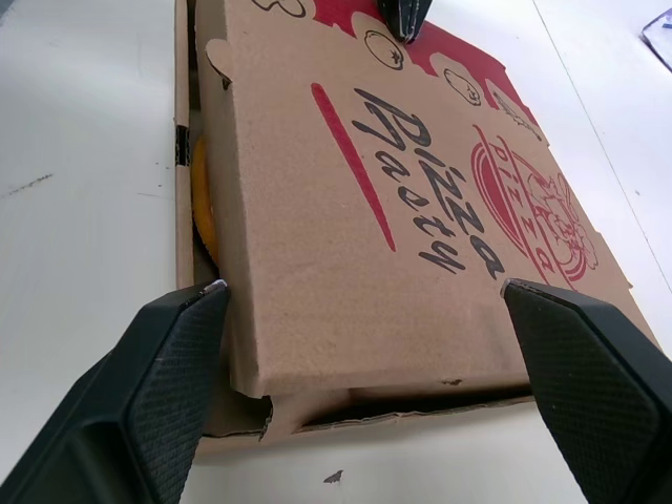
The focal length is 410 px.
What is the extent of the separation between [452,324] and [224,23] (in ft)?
0.36

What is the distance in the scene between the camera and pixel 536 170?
0.645 feet

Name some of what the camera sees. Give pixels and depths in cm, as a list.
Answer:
- orange pizza (203, 205): 12.4 cm

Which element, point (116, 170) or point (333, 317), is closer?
point (333, 317)

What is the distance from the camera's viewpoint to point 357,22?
173mm

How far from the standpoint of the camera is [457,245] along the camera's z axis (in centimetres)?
12.9

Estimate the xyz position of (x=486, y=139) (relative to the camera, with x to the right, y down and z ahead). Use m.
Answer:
(0.067, -0.051, 0.183)

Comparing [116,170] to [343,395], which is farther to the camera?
[116,170]

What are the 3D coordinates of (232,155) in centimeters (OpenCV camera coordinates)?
(-2.5, -2.4, 10.2)

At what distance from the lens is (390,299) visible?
103mm

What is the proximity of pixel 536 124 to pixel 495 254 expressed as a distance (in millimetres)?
131

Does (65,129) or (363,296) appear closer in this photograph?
(363,296)

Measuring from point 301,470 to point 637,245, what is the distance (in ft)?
0.89

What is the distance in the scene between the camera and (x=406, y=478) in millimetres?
148

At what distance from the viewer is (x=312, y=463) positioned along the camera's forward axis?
0.457 ft

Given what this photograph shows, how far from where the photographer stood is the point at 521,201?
172 mm

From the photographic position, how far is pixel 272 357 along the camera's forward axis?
8.2cm

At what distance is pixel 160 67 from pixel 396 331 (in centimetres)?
18.9
